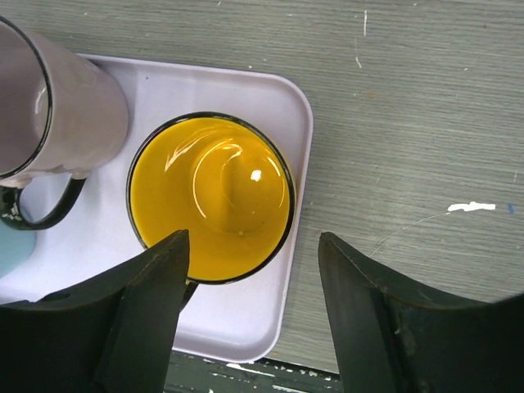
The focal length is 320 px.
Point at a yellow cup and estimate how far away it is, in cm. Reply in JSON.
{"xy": [210, 199], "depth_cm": 22.9}
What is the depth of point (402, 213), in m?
0.235
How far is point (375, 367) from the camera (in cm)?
8.0
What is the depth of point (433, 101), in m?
0.223
